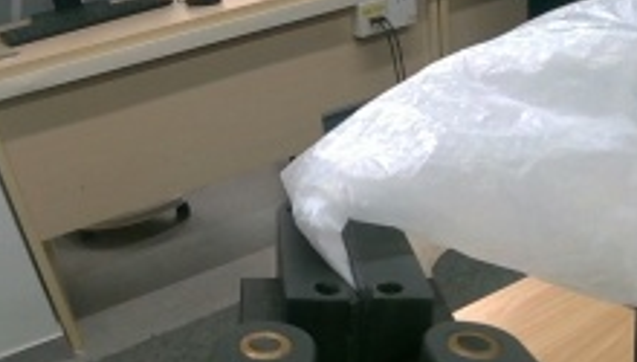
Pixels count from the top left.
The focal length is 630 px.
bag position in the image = x=606, y=149
